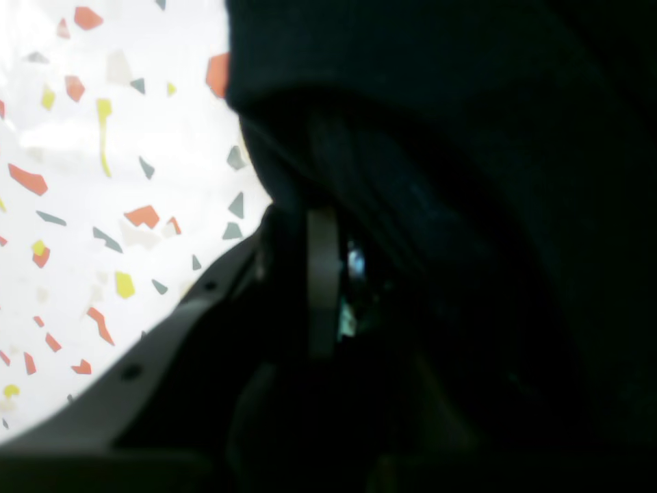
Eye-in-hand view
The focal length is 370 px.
How far is the spot at <163, 142> from me, looking through this camera? (in m) Round it. Number only.
0.13

At what distance from the camera does the spot at <126, 31> appear? (in m) Round it. Number only.
0.12

Distance from the spot at <55, 113> to the spot at <163, 142>? (in m) Round it. Number only.
0.05

distance from the spot at <34, 206> to the spot at <119, 218>? (in m) Round it. Number only.
0.04

